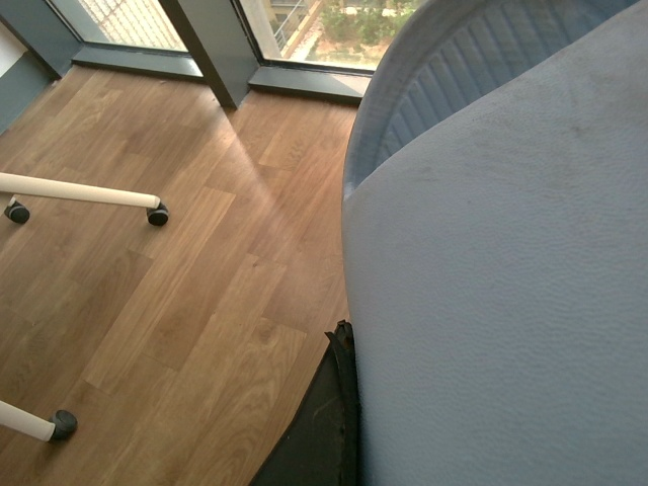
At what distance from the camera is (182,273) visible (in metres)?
0.893

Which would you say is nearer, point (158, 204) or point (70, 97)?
point (158, 204)

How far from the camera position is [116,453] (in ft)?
2.373

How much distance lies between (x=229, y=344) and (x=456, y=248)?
761 mm

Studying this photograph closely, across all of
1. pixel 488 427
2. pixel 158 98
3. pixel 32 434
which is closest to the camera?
pixel 488 427

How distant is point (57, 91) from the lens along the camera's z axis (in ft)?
4.795

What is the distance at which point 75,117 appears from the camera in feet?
4.366

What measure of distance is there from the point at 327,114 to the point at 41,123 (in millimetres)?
1012

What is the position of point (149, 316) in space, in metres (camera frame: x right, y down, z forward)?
(-0.372, 0.143, 0.857)

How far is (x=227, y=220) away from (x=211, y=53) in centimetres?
46.9

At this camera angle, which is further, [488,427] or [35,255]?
[35,255]

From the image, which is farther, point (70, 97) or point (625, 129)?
point (70, 97)

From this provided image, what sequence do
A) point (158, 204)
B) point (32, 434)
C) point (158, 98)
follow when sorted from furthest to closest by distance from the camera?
1. point (158, 98)
2. point (158, 204)
3. point (32, 434)

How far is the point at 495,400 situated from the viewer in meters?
0.060

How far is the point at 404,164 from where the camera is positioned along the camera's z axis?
8.4cm

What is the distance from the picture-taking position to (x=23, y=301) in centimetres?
95.9

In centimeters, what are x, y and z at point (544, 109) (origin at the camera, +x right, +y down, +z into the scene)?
(3.8, -2.4, 7.0)

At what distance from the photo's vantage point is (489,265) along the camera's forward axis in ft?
0.211

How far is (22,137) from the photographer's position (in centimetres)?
133.7

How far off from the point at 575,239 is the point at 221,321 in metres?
0.800

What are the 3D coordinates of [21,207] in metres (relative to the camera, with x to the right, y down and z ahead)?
(-0.824, -0.115, 1.092)

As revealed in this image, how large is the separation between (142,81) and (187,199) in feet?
2.092

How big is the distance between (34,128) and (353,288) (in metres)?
1.657
